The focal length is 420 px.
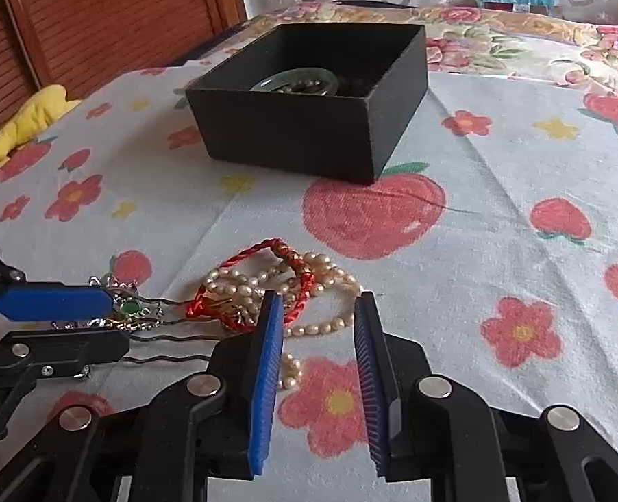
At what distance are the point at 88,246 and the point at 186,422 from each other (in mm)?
219

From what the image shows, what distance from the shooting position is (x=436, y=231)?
210 millimetres

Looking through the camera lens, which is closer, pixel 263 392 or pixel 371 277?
pixel 263 392

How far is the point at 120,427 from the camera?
0.242ft

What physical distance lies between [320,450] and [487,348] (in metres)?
0.08

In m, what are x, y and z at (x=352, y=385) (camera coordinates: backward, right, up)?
(-0.162, 0.017, -0.054)

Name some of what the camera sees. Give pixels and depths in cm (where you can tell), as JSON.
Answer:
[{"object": "yellow soft toy", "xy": [20, 131], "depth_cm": 57.8}, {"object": "greenish bangle", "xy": [297, 81]}, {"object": "pearls", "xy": [280, 281]}]

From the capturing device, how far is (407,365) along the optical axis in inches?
3.68

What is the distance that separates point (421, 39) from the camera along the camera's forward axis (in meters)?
0.26

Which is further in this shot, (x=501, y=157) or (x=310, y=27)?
(x=310, y=27)

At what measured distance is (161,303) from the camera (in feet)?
0.68

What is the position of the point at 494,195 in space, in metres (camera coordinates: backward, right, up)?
(-0.218, 0.103, 0.029)

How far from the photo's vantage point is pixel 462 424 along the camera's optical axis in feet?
0.23

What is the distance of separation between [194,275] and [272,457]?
0.11 m

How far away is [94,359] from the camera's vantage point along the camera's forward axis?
0.16 meters

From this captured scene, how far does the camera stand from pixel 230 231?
0.24 meters

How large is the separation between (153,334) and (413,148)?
0.19 meters

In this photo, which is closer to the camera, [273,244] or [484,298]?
[484,298]
